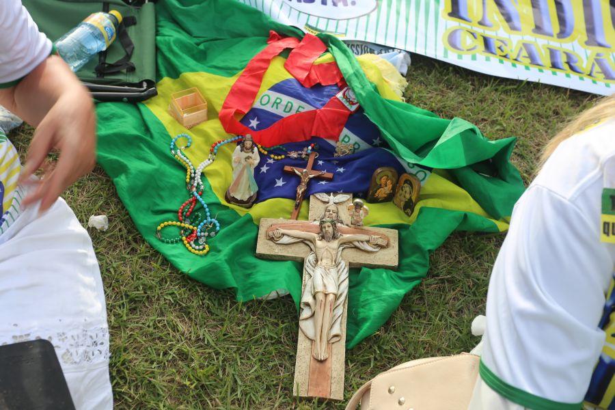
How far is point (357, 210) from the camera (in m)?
2.89
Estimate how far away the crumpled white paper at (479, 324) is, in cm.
243.0
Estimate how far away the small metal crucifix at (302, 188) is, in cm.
313.5
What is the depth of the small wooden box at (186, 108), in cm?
336.9
